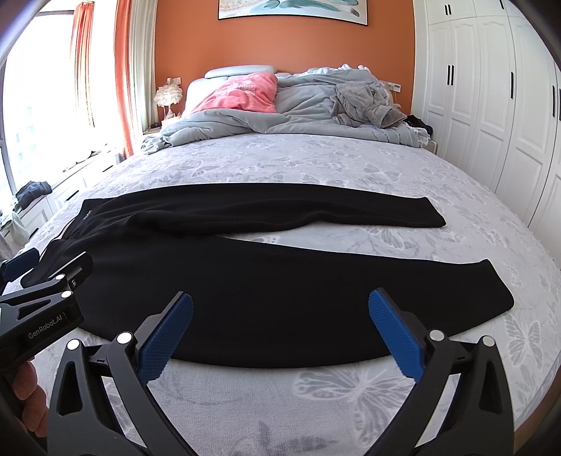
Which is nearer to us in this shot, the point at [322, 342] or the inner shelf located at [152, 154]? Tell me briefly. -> I can't see the inner shelf here.
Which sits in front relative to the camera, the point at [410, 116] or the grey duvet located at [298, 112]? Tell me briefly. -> Closer: the grey duvet located at [298, 112]
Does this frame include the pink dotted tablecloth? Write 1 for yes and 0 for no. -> 0
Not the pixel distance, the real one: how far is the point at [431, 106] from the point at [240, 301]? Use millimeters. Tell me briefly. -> It's about 2533 mm.
